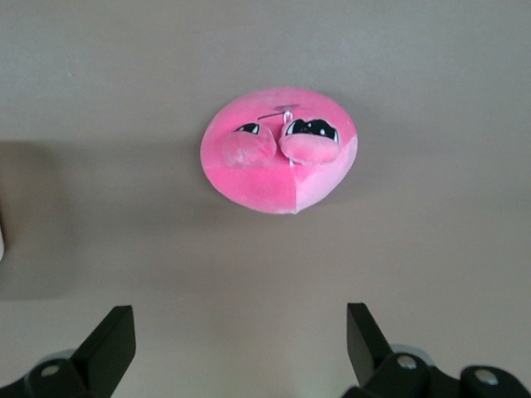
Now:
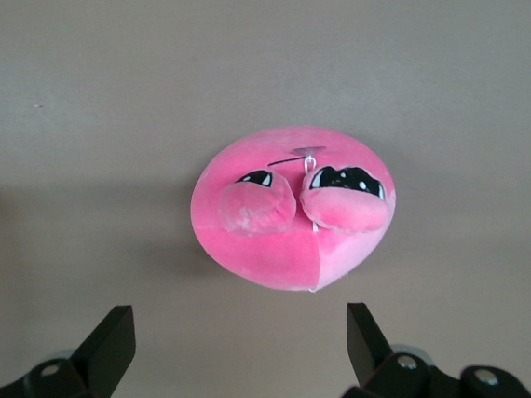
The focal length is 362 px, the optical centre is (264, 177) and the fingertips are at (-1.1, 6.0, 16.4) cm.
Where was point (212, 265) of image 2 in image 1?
[219, 197]
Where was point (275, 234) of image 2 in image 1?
[263, 169]
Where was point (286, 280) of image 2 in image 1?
[273, 203]
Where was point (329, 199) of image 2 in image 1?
[298, 142]
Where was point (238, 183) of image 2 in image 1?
[235, 132]
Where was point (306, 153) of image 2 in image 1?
[286, 109]
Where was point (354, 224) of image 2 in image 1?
[314, 158]
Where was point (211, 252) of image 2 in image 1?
[216, 185]
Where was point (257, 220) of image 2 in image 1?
[248, 156]
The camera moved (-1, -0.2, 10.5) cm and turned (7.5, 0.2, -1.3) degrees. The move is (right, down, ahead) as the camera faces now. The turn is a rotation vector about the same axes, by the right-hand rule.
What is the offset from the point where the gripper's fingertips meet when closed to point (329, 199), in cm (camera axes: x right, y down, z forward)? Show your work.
In image 1: (298, 142)
Lens distortion: small
Without the rotation = (298, 142) rotated by (-7.5, -0.2, 1.3) degrees = (297, 190)
Disparity in x = 297 − 329 = -32 px
Pixels from centre = 297 − 264 = 33 px
Depth = (focal length × move right − pixels from centre × move ahead) / disparity = (362 × (-1) − 33 × 10.5) / (-32) = (-362 − 346.5) / (-32) = -708.5 / (-32) = 22.1 cm
Right of the camera = (x − centre x) × depth / focal length = (329 − 264) × 22.1 / 362 = 4.0 cm
Down from the camera = (y − centre y) × depth / focal length = (199 − 177) × 22.1 / 362 = 1.3 cm
From the fingertips = (right, down, depth) − fingertips = (4.0, 1.3, 22.1) − (-1.1, 6.0, 16.4) = (5.1, -4.7, 5.7) cm
Between the fingers? no
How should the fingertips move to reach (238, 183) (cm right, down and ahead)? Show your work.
In image 1: (235, 132)
Lens distortion: small
Without the rotation = (235, 132) rotated by (-7.5, -0.2, 1.3) degrees = (234, 179)
Disparity in x = 234 − 238 = -4 px, too small to triangulate
Depth ≈ 22.4 cm
Right of the camera = (x − centre x) × depth / focal length = (238 − 264) × 22.4 / 362 = -1.6 cm
Down from the camera = (y − centre y) × depth / focal length = (183 − 177) × 22.4 / 362 = 0.4 cm
From the fingertips = (right, down, depth) − fingertips = (-1.6, 0.4, 22.4) − (-1.1, 6.0, 16.4) = (-0.5, -5.6, 6.0) cm
Between the fingers? no
